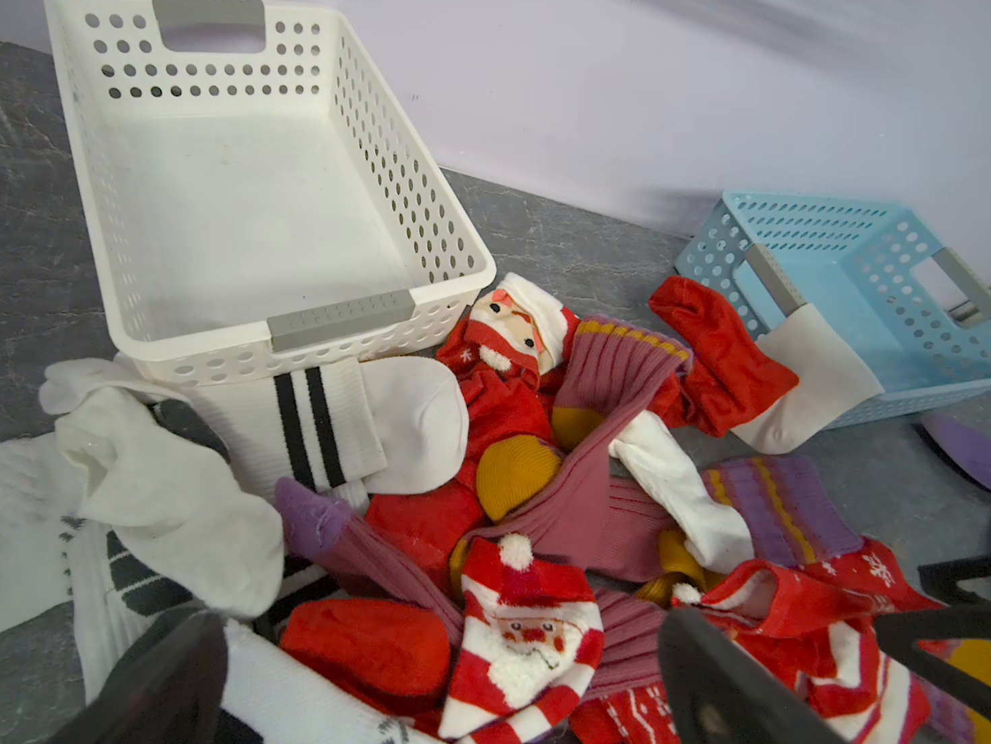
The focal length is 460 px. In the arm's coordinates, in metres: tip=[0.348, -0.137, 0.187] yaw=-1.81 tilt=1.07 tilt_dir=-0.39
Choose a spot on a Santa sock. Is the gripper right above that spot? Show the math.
Santa sock: at (532, 628)
Going straight down, the gripper lands at: (349, 672)
Error right in the picture ≈ 0.090 m
Error up in the picture ≈ 0.020 m
Picture right, in the arm's axes = (cos(yaw), sin(yaw)) = (cos(-1.81), sin(-1.81)) = (-0.237, -0.972)
Picture up, in the arm's axes = (-sin(yaw), cos(yaw)) = (0.972, -0.237)
Move = error right × picture right + error up × picture up = 0.090 × (-0.237, -0.972) + 0.020 × (0.972, -0.237) = (-0.002, -0.092) m
New position = tip + move = (0.348, -0.137) + (-0.002, -0.092) = (0.346, -0.229) m
Distance to move = √((-0.002)² + (-0.092)²) = 0.092 m
Lined up (within 0.02 m)? 0.092 ≥ 0.02, so no
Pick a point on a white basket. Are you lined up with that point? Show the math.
White basket: at (288, 247)
Going straight down, the gripper lands at: (349, 672)
Error right in the picture ≈ -0.069 m
Error up in the picture ≈ 0.267 m
Picture right, in the arm's axes = (cos(yaw), sin(yaw)) = (cos(-1.81), sin(-1.81)) = (-0.237, -0.972)
Picture up, in the arm's axes = (-sin(yaw), cos(yaw)) = (0.972, -0.237)
Move = error right × picture right + error up × picture up = -0.069 × (-0.237, -0.972) + 0.267 × (0.972, -0.237) = (0.276, 0.004) m
New position = tip + move = (0.348, -0.137) + (0.276, 0.004) = (0.624, -0.133) m
Distance to move = √(0.276² + 0.004²) = 0.276 m
Lined up (within 0.02 m)? 0.276 ≥ 0.02, so no
